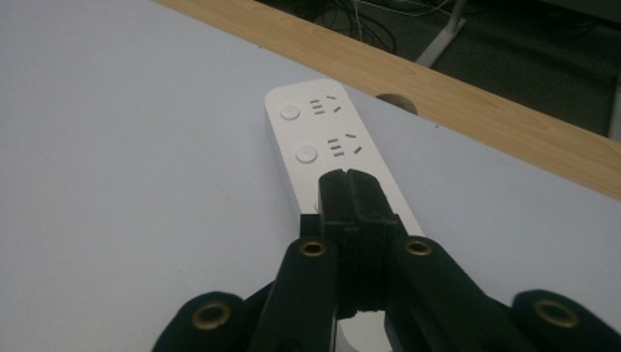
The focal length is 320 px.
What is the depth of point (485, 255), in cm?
21.9
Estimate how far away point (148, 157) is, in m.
0.257
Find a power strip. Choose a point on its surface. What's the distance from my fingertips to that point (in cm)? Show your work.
Where the fingertips would meet: at (335, 194), depth ≈ 11.2 cm
Power strip: at (322, 141), depth ≈ 23.0 cm
Forward = object depth − fingertip depth = 23.0 − 11.2 = 11.8 cm
Right of the fingertips ≈ 0.0 cm
Down from the fingertips ≈ -3.1 cm
Distance = √(forward² + right² + down²) = √(11.8² + 0.0² + (-3.1)²) = 12.2 cm
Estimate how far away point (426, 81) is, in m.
0.345
